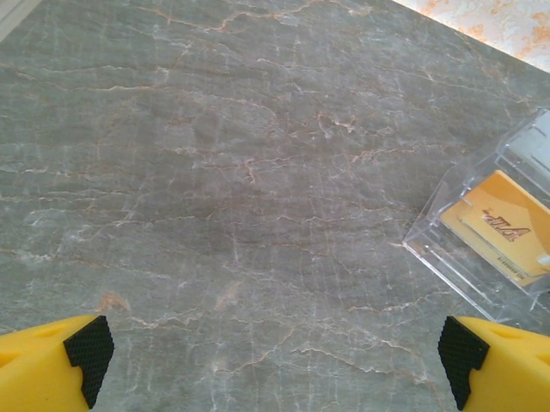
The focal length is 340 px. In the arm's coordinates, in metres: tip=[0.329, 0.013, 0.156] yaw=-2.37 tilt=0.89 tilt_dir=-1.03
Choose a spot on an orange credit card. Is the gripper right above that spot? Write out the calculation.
Orange credit card: at (503, 219)
Spot straight below the gripper: (217, 344)
Error right in the picture ≈ 0.202 m
Error up in the picture ≈ 0.086 m
Picture right, in the arm's axes = (cos(yaw), sin(yaw)) = (cos(-2.37), sin(-2.37)) = (-0.717, -0.697)
Picture up, in the arm's axes = (-sin(yaw), cos(yaw)) = (0.697, -0.717)
Move = error right * picture right + error up * picture up = 0.202 * (-0.717, -0.697) + 0.086 * (0.697, -0.717) = (-0.085, -0.202) m
Goal = tip + move = (0.329, 0.013) + (-0.085, -0.202) = (0.244, -0.189) m
Length of the move = sqrt((-0.085)^2 + (-0.202)^2) = 0.219 m
Lined up (within 0.02 m)? 0.219 >= 0.02, so no
